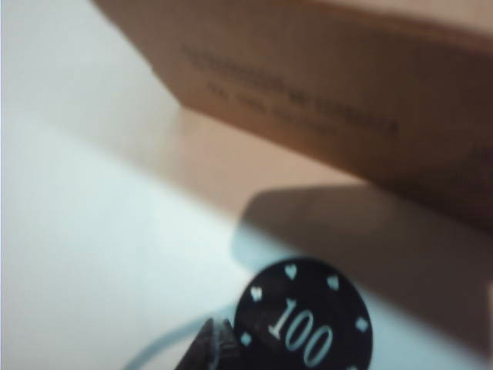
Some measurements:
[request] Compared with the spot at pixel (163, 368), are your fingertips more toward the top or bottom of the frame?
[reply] Top
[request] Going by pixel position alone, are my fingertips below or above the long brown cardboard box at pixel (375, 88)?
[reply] Below
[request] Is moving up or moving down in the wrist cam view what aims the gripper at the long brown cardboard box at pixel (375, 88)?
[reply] Up
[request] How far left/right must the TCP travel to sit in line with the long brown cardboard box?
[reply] Right by 1.2 inches
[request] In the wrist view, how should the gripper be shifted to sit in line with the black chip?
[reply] Right by 0.9 inches, up by 0.2 inches
